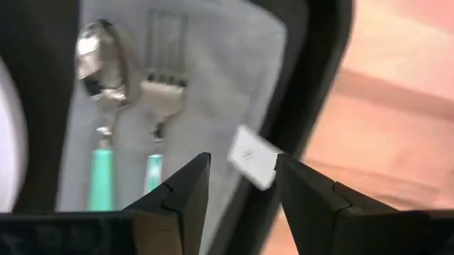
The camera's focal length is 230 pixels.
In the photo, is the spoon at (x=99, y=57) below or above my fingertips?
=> Above
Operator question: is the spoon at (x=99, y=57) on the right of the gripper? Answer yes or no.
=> No
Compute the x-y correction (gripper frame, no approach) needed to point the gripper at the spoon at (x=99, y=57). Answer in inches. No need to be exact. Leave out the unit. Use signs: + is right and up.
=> [-4, 2]
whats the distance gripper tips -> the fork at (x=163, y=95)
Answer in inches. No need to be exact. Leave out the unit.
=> 3
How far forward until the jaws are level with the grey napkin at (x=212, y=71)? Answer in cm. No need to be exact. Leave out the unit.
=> 7
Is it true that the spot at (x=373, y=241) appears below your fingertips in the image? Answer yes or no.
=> Yes
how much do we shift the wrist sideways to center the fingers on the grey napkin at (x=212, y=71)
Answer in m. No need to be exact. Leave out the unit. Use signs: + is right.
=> -0.02
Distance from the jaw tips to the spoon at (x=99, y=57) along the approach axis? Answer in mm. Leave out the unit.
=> 65
